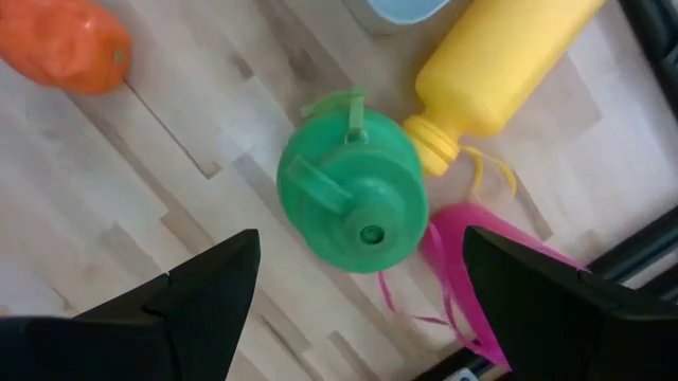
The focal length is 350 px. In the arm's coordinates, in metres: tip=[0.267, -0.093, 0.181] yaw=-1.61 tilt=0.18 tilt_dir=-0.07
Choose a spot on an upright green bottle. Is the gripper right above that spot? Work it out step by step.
Upright green bottle: pixel (350, 196)
Spot straight below the gripper: (371, 247)
Gap right in the picture ≈ -0.007 m
Gap up in the picture ≈ 0.016 m
Picture right, in the arm's axes = (cos(yaw), sin(yaw)) = (cos(-1.61), sin(-1.61)) = (-0.039, -0.999)
Picture up, in the arm's axes = (-sin(yaw), cos(yaw)) = (0.999, -0.039)
Move = gap right × picture right + gap up × picture up = -0.007 × (-0.039, -0.999) + 0.016 × (0.999, -0.039) = (0.016, 0.006) m
Target = tip + move = (0.267, -0.093) + (0.016, 0.006) = (0.283, -0.087) m
Length of the move = √(0.016² + 0.006²) = 0.017 m
Lined up (within 0.02 m)? 0.017 < 0.02, so yes
